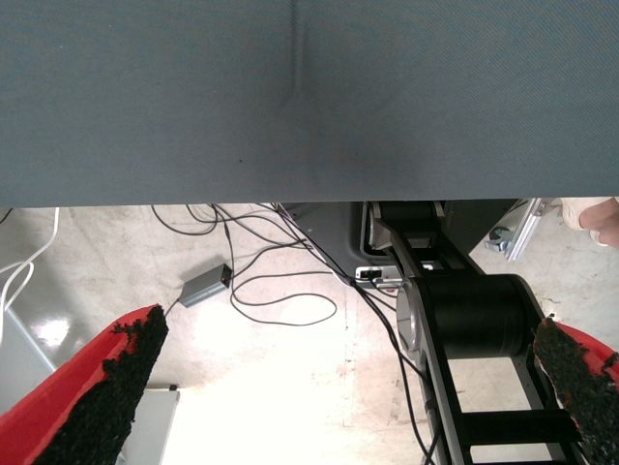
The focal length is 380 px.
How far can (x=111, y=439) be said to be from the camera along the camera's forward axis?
7.1 cm

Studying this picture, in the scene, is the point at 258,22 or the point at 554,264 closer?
the point at 258,22

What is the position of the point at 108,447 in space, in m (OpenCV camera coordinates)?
(-0.039, 0.040, 0.071)

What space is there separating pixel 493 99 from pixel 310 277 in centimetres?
125.9

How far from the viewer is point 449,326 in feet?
1.715

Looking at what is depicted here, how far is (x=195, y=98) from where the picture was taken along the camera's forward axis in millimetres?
200

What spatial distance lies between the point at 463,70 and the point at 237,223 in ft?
3.791

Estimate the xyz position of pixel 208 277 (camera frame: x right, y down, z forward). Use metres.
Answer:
(-0.406, 0.151, 1.427)

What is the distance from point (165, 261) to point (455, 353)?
115.8 cm

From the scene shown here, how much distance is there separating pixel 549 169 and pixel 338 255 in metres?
0.746

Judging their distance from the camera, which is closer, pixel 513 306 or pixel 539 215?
pixel 513 306

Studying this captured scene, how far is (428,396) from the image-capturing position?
1.561ft

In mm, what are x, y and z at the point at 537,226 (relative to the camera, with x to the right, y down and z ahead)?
(754, -38, 1277)

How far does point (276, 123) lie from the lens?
21.1cm

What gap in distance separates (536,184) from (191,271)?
1363mm

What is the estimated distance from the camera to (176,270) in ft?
4.727

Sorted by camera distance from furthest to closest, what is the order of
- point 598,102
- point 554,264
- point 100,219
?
point 554,264
point 100,219
point 598,102

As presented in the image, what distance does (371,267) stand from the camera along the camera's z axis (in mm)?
995

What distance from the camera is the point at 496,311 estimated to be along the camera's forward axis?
522 mm

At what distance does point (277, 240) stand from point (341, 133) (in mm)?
1139

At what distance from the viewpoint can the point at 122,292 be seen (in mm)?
1512

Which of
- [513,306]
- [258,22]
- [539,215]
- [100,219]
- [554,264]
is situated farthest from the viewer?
[554,264]
